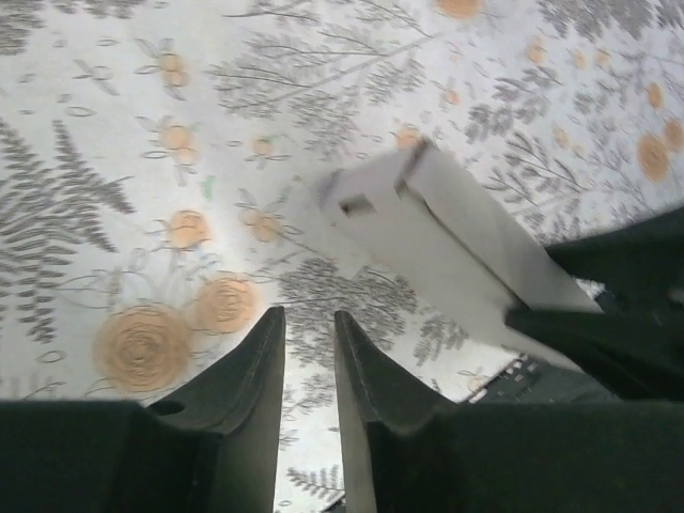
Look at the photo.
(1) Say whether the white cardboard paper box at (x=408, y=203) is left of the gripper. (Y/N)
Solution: N
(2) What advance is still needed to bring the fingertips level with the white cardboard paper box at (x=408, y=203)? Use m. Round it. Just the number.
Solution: 0.05
